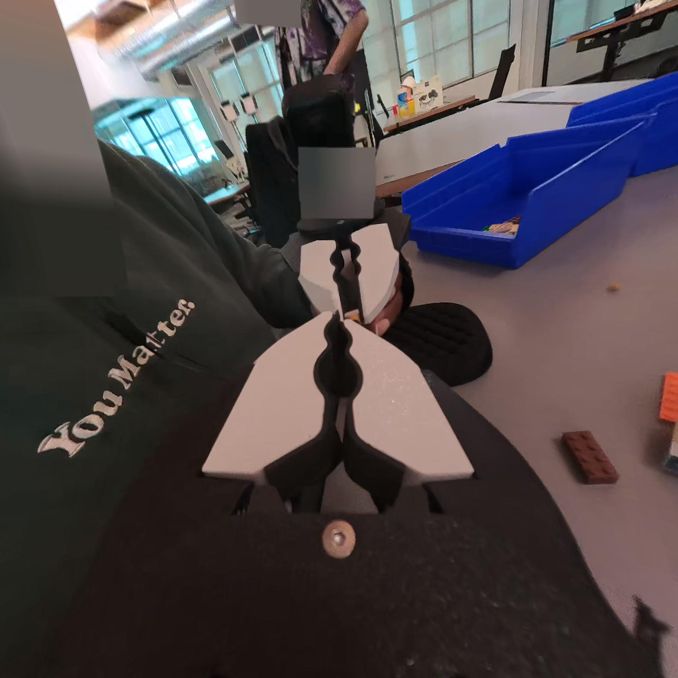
Q1. How far apart are the brown plate brick at [589, 462] and the orange brick at [669, 402] in real space, point to point in cm?
A1. 8.3

Q2. So how far away from us is the point at [260, 135] in this picture in cm?
A2. 114.4

Q3. How far off is the point at [260, 135] from the point at [429, 457] in cm?
A3. 141.0

Q4. Compute the depth of the orange brick at [669, 402] in camera coordinates. I need it in cm.
A4. 20.2

Q5. Out of the brown plate brick at [589, 462] and the point at [153, 230], which one is the farther away?
A5. point at [153, 230]

Q6. Could you estimate how far the point at [90, 57] is from the camera in cm?
A6. 387.2

Q7. As seen in the photo, which lies farther from the camera: the point at [594, 330] or the point at [429, 457]?
A7. point at [594, 330]

